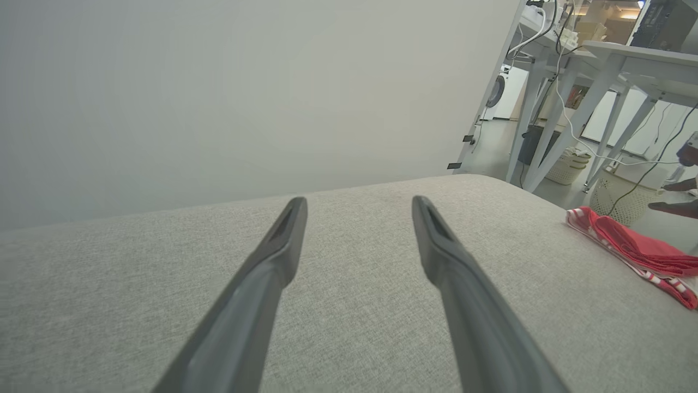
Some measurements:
1. Estimate the depth separation of the spot at (117, 17) relative to the spot at (392, 371).
(A) 3.0 centimetres
(B) 17.4 centimetres
(C) 5.4 centimetres
(D) 9.7 centimetres
B
2. Not the pixel distance, the real one: how far is the spot at (270, 109) from the spot at (74, 63)?
(A) 27.1 centimetres
(B) 43.0 centimetres
A
3. between the spot at (146, 29) and the spot at (557, 178) which is further from camera
(A) the spot at (146, 29)
(B) the spot at (557, 178)
B
4. Determine whether the spot at (270, 109) is positioned farther from the camera than the spot at (74, 63).
(A) Yes
(B) No
A
5. If you stretched a string from the spot at (89, 316) straight to the spot at (146, 29), how long would it be?
(A) 126.5 centimetres
(B) 69.2 centimetres
(C) 20.7 centimetres
(D) 37.8 centimetres
D
